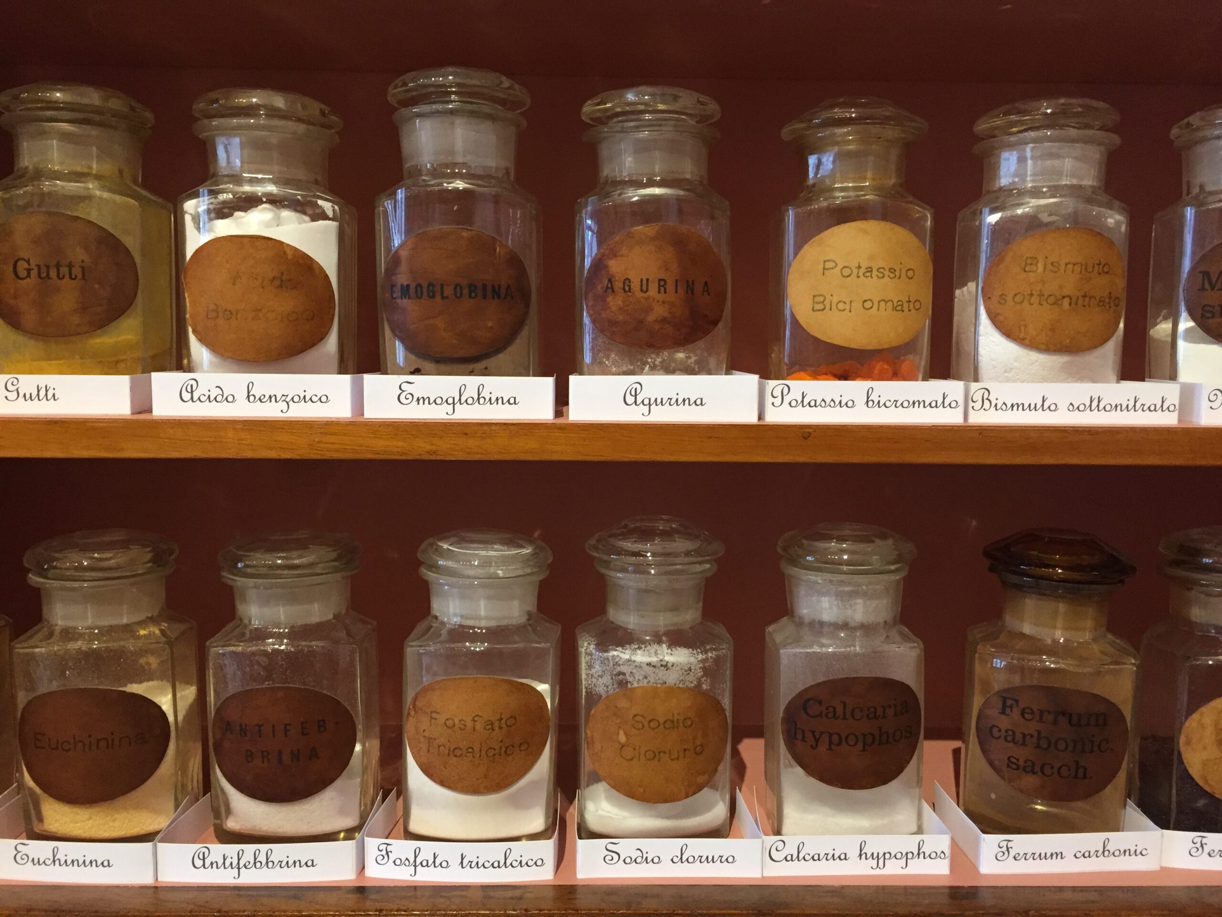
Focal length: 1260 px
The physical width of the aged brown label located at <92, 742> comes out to 0.079 m.
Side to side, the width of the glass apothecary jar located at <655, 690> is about 0.079 m.
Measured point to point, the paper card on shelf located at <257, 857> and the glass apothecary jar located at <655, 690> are 0.225 m apart.
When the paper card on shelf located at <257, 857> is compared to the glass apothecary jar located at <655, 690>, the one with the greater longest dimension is the glass apothecary jar.
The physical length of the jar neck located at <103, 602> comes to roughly 0.065 m.
